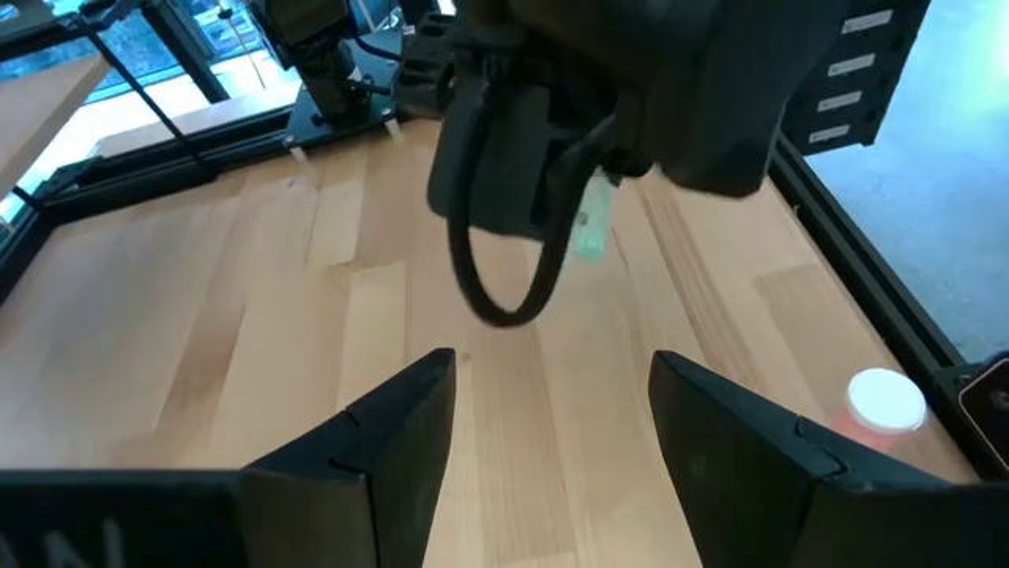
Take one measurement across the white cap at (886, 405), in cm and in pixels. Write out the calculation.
Physical size ≈ 2.7 cm
Opposite edges: (886, 369), (886, 433)
Size in pixels = 433 - 369 = 64 px
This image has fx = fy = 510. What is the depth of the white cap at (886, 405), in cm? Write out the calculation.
Distance from the camera = focal length * physical size / size in pixels = 510 * 2.7 / 64 = 21.5 cm
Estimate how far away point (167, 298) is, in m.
0.452
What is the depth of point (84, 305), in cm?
47.2
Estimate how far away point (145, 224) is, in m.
0.537
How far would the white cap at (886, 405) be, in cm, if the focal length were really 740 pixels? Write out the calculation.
Distance from the camera = focal length * physical size / size in pixels = 740 * 2.7 / 64 = 31.2 cm
